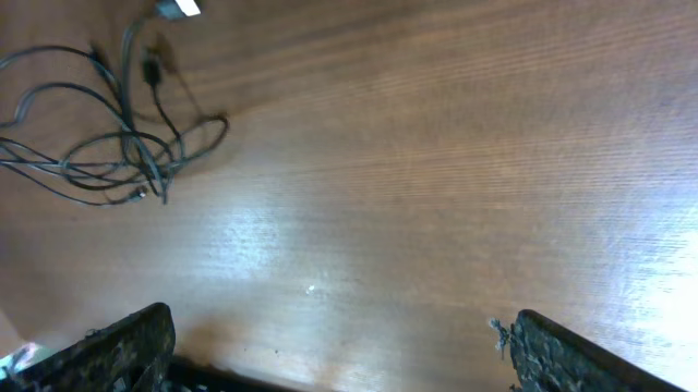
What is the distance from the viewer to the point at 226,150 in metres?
0.29

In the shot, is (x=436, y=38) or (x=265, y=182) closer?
(x=436, y=38)

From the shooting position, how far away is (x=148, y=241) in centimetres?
40.1

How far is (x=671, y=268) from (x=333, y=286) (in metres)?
0.22

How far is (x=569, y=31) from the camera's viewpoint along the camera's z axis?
0.17 metres

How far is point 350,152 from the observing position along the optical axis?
243 millimetres

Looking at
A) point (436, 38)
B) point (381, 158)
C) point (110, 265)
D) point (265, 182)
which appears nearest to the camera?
point (436, 38)

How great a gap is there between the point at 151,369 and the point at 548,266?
0.21 m

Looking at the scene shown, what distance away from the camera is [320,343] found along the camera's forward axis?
335 millimetres

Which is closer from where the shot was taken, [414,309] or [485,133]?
[485,133]

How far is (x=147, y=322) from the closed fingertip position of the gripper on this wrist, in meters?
0.05

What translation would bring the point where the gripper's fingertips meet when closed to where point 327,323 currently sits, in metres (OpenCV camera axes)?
(-0.016, 0.082, 0.225)

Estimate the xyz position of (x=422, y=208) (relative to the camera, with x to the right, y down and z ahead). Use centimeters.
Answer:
(5.1, 0.9, 23.4)

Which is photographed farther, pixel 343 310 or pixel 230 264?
pixel 230 264

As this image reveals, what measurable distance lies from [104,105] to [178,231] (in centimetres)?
14.3

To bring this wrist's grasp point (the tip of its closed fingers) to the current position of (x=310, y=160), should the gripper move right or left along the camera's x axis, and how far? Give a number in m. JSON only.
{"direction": "left", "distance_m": 0.026}

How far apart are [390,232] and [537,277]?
0.315 ft

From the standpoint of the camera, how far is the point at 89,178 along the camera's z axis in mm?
405

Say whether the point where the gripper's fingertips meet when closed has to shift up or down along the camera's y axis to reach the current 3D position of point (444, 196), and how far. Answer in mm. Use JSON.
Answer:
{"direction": "up", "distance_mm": 34}

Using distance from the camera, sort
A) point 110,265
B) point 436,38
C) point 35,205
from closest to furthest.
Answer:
point 436,38 → point 110,265 → point 35,205

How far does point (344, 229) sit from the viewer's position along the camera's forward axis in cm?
27.0

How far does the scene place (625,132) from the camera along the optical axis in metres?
0.17

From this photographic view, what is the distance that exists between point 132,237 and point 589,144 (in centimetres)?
45.0

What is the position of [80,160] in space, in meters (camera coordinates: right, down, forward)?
(-0.304, -0.040, 0.401)

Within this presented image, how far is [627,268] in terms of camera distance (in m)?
0.19

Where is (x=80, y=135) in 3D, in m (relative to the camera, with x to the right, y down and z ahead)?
(-0.289, -0.065, 0.382)

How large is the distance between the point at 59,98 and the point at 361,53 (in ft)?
1.16
